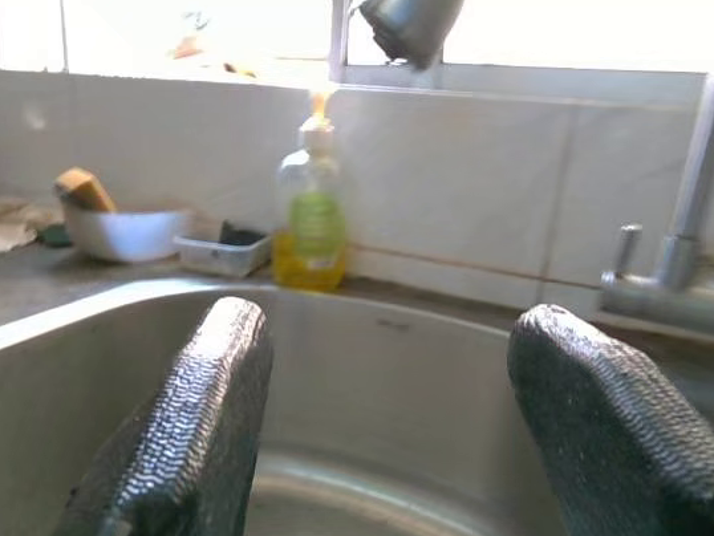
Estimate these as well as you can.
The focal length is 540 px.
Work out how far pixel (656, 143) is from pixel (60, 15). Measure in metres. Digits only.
0.770
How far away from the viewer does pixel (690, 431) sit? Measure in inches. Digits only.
2.5
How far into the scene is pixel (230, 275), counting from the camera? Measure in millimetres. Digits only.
513
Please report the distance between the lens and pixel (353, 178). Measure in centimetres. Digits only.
52.6
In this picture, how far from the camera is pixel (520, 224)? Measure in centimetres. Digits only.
48.1
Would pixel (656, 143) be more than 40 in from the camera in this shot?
no
